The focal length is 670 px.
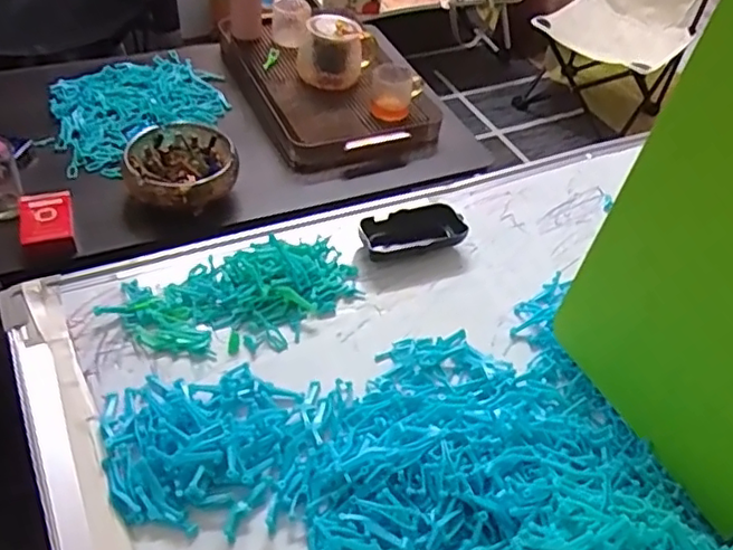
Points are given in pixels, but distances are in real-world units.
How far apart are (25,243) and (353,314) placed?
42.7cm

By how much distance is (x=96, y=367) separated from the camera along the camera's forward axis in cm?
54.0

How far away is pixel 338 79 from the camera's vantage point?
1025mm

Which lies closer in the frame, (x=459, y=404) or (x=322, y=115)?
(x=459, y=404)

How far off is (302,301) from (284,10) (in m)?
0.690

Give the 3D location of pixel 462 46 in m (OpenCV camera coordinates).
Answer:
(0.275, -0.657, 1.915)

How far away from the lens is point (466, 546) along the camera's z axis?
457 millimetres

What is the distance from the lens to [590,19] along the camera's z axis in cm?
171.4

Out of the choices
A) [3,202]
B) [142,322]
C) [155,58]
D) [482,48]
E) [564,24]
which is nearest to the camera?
[142,322]

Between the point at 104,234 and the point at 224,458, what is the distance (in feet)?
1.528

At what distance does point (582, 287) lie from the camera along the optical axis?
1.776 feet

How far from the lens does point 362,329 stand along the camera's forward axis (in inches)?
23.55

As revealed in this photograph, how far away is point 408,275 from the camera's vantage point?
653 mm

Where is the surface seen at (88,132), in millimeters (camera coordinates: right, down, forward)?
(-405, -208, 971)

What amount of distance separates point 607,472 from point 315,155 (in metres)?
0.600

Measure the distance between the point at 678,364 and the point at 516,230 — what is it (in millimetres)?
239

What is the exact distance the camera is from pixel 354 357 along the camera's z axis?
22.66 inches

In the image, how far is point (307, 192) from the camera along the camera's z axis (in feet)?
3.011

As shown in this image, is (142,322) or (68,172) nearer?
(142,322)

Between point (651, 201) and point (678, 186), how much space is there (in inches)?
0.79

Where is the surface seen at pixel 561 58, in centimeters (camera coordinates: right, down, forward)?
(55.4, -61.5, 189.3)

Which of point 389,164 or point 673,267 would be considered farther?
point 389,164

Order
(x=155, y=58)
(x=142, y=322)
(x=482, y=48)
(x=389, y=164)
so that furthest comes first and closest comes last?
(x=482, y=48) → (x=155, y=58) → (x=389, y=164) → (x=142, y=322)
